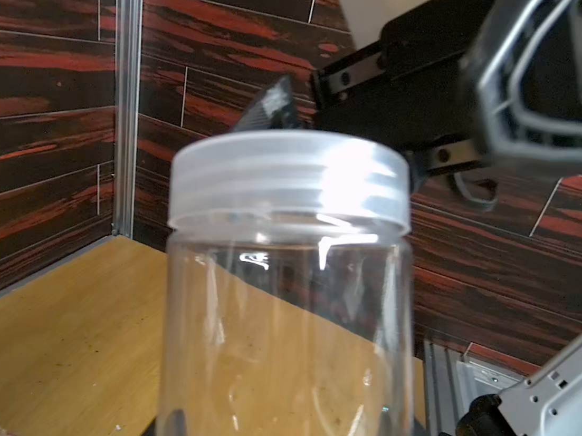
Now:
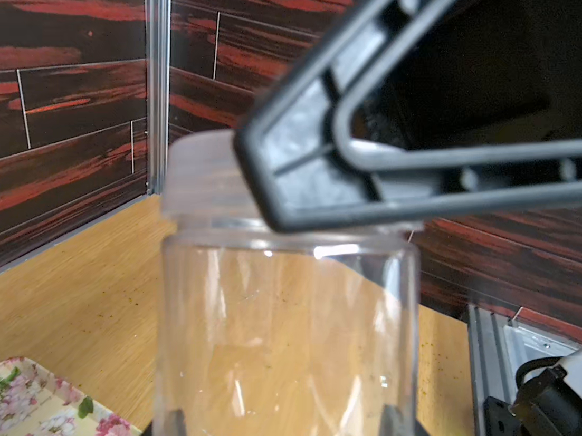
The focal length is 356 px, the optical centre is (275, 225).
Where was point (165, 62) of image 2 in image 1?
[134, 109]
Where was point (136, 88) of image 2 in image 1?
[104, 133]
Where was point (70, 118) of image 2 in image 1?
[35, 164]
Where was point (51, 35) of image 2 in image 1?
[20, 86]
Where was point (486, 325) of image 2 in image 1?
[440, 361]
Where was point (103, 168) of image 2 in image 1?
[67, 211]
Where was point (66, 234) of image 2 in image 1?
[26, 278]
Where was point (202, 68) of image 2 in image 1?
[170, 116]
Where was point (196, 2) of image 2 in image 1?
[164, 56]
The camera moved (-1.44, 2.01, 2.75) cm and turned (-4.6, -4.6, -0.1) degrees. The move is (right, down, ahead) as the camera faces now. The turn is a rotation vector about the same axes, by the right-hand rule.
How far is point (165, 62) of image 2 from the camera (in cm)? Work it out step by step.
Same point in image 1: (134, 109)
Lens distortion: small, but non-square pixels can throw off triangulation
Estimated depth ~ 71.6 cm
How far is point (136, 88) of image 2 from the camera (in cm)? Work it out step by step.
Same point in image 1: (104, 133)
Lens distortion: small, but non-square pixels can throw off triangulation
Estimated depth ~ 70.3 cm
